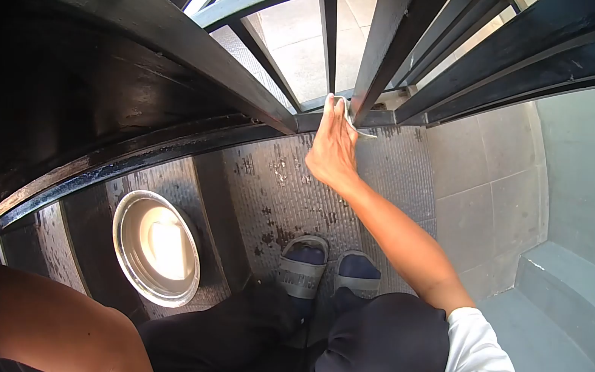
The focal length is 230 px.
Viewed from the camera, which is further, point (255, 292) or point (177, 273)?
point (255, 292)

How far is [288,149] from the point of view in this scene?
0.555 metres

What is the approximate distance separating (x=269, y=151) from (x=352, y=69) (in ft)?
1.849

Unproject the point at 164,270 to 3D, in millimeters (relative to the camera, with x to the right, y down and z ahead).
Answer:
(-272, 162, 391)

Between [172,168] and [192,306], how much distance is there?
31.6 centimetres

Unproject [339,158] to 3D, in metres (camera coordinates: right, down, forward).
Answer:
(0.068, -0.045, 0.376)

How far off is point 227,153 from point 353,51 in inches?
27.11

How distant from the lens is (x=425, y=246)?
295 millimetres

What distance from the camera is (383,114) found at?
49.4cm

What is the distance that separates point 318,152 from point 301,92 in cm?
59.1

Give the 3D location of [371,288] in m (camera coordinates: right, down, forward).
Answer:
(0.181, 0.248, 0.511)

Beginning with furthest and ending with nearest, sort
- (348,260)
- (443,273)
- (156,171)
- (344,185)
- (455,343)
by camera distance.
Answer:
(348,260), (156,171), (344,185), (443,273), (455,343)

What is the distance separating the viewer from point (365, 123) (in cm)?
47.6

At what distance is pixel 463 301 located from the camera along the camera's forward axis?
21.9 centimetres

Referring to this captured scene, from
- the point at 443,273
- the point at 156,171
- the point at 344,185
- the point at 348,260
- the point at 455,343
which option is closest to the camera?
the point at 455,343

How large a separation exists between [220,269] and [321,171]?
28.0cm

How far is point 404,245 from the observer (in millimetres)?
308

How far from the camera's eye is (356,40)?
83.3cm

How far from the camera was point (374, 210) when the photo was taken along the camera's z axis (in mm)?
338

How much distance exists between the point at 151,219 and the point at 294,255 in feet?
1.110

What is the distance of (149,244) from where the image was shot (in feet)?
1.318

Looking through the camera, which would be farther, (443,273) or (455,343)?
(443,273)

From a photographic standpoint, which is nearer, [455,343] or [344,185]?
[455,343]
